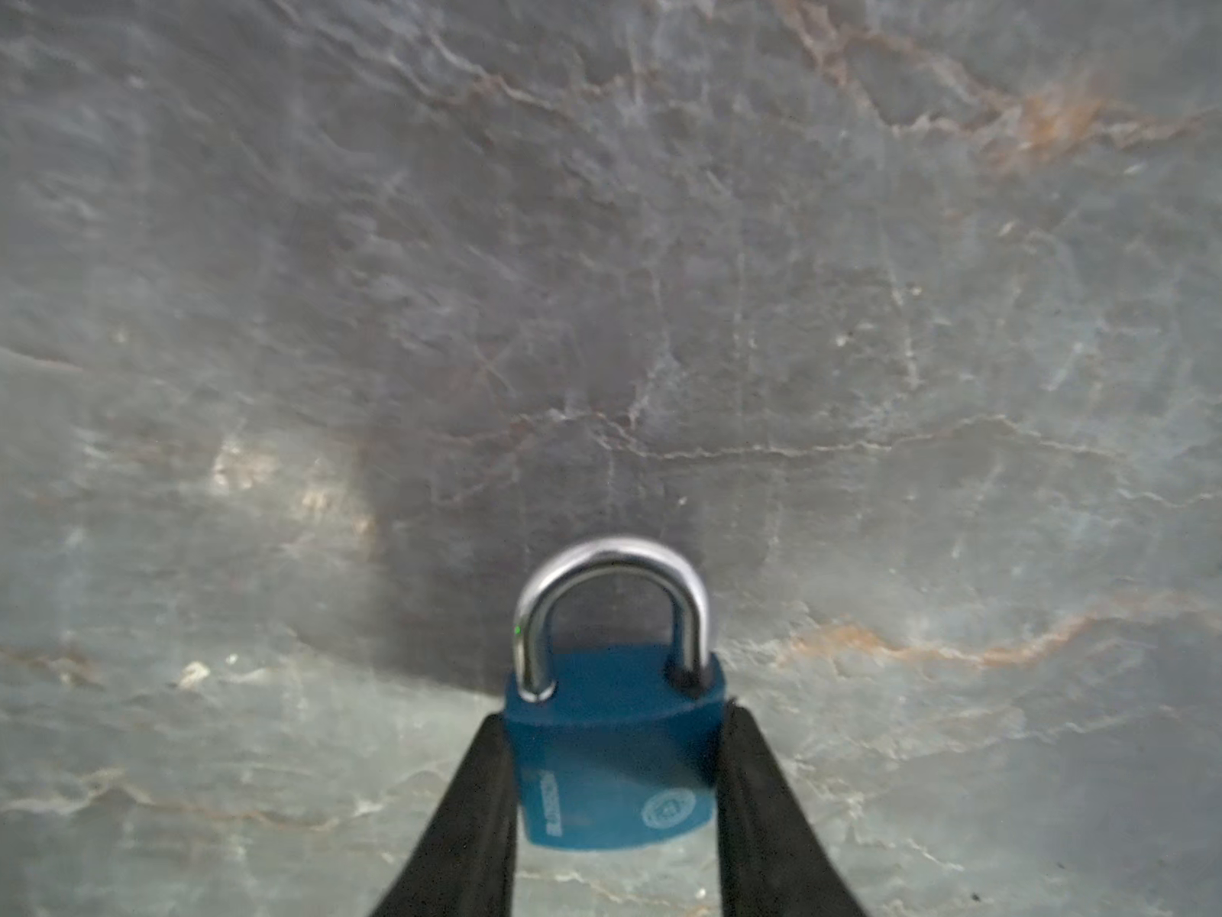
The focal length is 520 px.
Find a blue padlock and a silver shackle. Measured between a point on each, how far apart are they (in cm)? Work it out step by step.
Blue padlock: pixel (613, 737), depth ≈ 8.2 cm
Silver shackle: pixel (690, 603), depth ≈ 8.6 cm
Gap across the image ≈ 2.3 cm
Depth gap = 8.6 - 8.2 = 0.4 cm
Distance = √(gap across the image² + depth gap²) = √(2.3² + 0.4²) = 2.3 cm
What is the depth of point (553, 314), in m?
0.083
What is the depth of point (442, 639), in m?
0.099
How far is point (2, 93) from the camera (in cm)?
6.2
